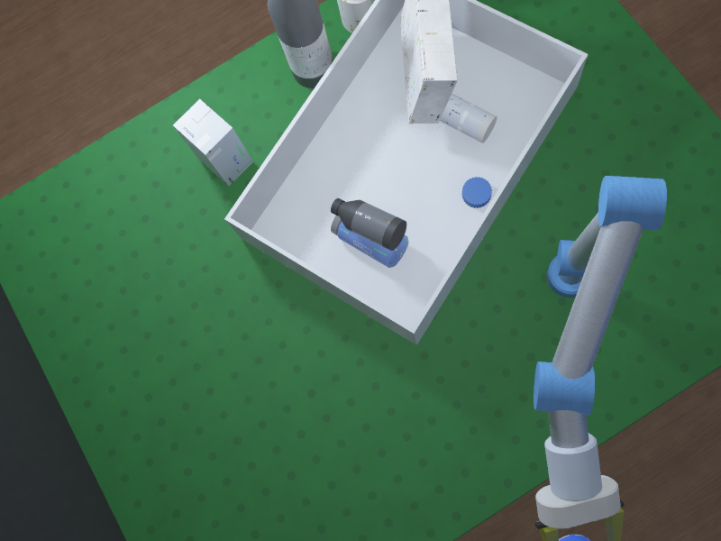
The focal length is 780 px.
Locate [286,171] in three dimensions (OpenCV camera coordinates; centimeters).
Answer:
(-14.5, -19.2, 153.0)

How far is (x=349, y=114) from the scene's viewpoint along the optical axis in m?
1.569

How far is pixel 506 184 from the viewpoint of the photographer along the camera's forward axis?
137.3 centimetres

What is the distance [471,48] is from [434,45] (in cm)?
26.0

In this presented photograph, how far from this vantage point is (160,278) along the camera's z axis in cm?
152.6

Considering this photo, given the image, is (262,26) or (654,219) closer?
(654,219)

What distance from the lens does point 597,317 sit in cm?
93.2

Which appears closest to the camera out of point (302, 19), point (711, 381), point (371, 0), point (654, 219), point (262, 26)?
point (654, 219)

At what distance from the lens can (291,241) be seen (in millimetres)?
1513

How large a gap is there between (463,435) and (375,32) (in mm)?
799

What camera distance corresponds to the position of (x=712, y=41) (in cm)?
221.0

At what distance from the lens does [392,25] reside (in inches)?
63.39

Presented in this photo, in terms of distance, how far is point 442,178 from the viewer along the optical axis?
151.3 cm

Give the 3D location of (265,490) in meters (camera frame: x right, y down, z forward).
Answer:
(-0.170, 0.393, 1.399)

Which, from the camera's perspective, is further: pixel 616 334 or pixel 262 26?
pixel 262 26

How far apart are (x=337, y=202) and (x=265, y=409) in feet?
1.315

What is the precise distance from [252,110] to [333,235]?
32.1 cm

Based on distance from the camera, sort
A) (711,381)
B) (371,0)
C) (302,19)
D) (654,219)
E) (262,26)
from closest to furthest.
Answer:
(654,219), (302,19), (371,0), (711,381), (262,26)

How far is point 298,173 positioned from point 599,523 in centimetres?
113.5

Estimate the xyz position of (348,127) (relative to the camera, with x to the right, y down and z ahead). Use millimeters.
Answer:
(-24, -284, 1562)

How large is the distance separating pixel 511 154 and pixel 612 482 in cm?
70.9

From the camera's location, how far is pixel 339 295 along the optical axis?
4.712 ft

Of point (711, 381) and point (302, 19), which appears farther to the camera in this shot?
point (711, 381)
